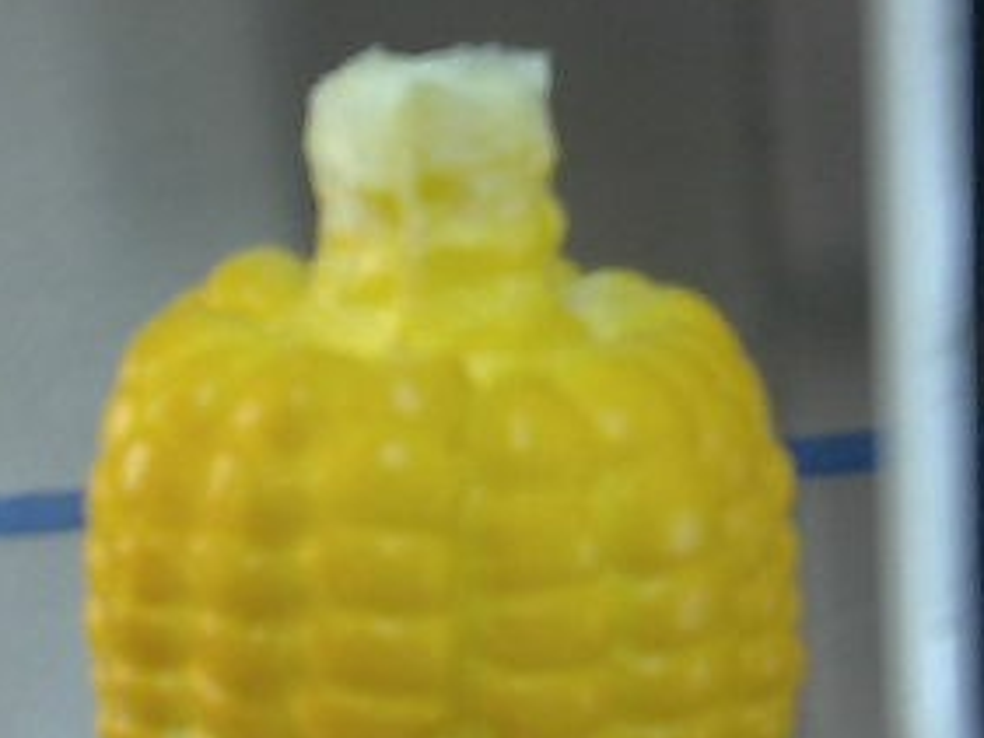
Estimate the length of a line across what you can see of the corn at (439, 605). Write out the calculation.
Real size ≈ 4.7 cm
Opposite edges: (89, 605), (796, 605)
Size in pixels = 796 - 89 = 707 px
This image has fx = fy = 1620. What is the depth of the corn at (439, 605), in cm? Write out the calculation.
Depth = focal length · real size / size in pixels = 1620 · 4.7 / 707 = 10.8 cm
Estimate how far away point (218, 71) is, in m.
0.366
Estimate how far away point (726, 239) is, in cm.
37.3
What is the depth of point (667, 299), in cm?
11.2
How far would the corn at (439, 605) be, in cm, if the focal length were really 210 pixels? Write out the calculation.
Depth = focal length · real size / size in pixels = 210 · 4.7 / 707 = 1.4 cm
